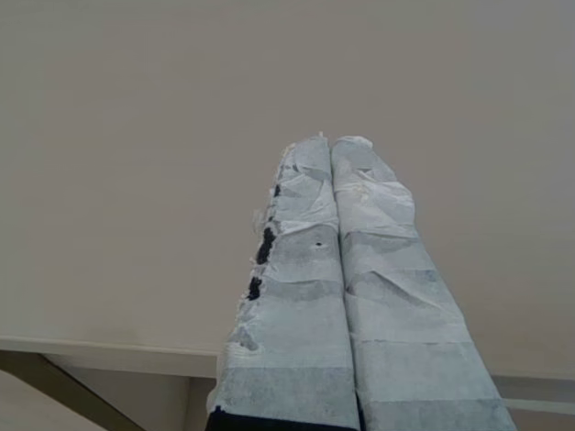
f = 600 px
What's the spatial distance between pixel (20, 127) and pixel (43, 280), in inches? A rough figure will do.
They're about 3 inches apart.

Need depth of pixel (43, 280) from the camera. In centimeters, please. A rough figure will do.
23 centimeters or so.

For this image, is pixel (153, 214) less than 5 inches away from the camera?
no

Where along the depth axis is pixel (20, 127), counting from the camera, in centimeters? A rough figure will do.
Its depth is about 27 centimeters.

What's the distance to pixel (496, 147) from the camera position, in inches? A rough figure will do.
About 10 inches.

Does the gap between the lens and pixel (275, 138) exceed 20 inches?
no

